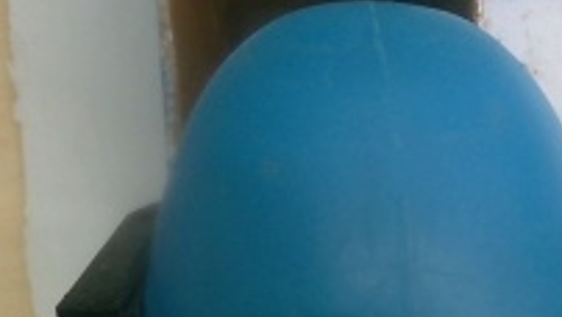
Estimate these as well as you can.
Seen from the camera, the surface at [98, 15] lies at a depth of 0.38 m.
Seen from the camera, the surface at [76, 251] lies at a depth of 0.39 m.
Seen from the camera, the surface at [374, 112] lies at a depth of 0.08 m.
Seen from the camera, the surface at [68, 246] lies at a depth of 0.39 m.
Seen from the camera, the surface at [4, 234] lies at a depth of 0.40 m.
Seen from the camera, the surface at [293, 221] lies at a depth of 0.07 m.
